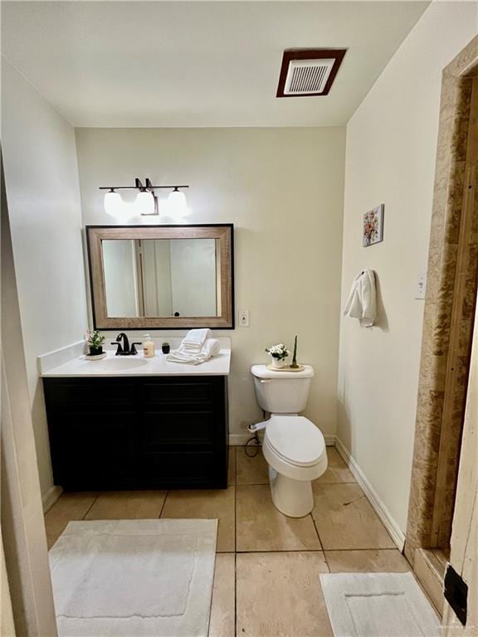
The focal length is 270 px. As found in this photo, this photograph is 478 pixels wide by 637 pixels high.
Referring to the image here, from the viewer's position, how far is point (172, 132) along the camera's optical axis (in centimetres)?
207

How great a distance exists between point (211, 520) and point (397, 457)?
113cm

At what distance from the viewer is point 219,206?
84.0 inches

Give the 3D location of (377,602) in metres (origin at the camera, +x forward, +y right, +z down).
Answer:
(1.19, 0.60, 1.24)

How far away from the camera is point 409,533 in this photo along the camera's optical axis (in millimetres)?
1359

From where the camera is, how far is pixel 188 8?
3.86 feet

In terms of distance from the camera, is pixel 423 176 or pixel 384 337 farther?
pixel 384 337

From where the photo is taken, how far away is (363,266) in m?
1.85

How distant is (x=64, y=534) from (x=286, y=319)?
77.4 inches

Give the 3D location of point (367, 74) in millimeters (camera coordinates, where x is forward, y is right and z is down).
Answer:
(1558, 730, -1391)

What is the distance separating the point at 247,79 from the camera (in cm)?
158

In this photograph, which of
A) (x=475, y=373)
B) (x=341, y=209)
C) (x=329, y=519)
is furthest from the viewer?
(x=341, y=209)

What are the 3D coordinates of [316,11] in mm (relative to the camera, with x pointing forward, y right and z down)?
(1193, 338, -1341)

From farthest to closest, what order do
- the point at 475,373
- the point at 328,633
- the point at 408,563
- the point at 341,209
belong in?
the point at 341,209
the point at 408,563
the point at 328,633
the point at 475,373

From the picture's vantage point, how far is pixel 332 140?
2.08m

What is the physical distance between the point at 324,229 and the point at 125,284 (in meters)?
1.65

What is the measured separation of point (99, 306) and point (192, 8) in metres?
1.85

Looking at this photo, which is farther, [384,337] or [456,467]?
[384,337]

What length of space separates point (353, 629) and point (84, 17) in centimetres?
284

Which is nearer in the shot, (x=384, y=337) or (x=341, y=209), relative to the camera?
(x=384, y=337)

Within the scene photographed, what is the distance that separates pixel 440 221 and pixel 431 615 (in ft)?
5.39

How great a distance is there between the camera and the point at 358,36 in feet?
4.33

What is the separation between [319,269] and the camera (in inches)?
86.8
